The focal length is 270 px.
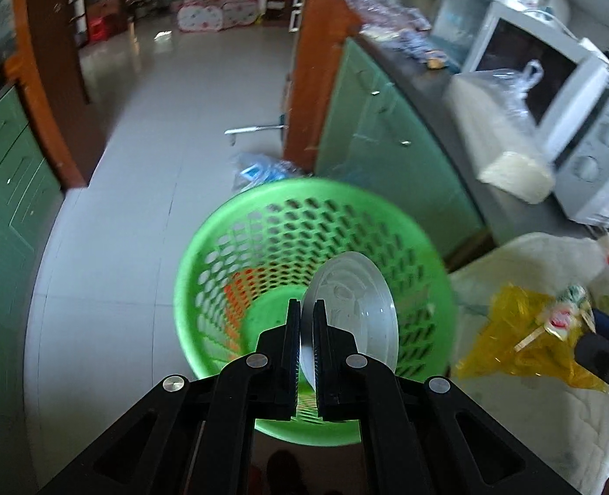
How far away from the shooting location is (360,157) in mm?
686

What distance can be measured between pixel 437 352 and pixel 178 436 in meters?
0.243

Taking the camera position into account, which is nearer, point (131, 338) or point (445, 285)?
point (445, 285)

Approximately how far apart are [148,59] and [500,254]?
316.4 centimetres

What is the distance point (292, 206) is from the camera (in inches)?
12.18

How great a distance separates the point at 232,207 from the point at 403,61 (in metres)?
0.528

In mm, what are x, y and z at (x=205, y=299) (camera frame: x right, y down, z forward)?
(-98, 51, 250)

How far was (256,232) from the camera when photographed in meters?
0.313

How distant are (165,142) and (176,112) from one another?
1.062 ft

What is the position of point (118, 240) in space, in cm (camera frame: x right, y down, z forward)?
(-78.9, -2.3, 94.0)

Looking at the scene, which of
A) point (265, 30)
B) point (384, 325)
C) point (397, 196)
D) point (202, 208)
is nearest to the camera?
point (384, 325)

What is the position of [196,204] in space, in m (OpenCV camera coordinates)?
(-0.468, -0.186, 1.094)

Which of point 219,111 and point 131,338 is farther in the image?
point 219,111

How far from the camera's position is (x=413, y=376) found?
9.04 inches

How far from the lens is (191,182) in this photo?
1.150m

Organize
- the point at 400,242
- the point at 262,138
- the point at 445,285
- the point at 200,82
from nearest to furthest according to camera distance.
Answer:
the point at 445,285, the point at 400,242, the point at 262,138, the point at 200,82

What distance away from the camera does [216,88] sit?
1.629m

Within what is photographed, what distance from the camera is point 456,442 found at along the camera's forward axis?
4.1cm

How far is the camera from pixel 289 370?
0.075 metres

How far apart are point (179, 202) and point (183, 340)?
3.412 feet

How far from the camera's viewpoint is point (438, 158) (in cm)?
36.2

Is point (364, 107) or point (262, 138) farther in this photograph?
point (262, 138)

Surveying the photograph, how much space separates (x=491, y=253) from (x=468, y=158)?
13.2 centimetres
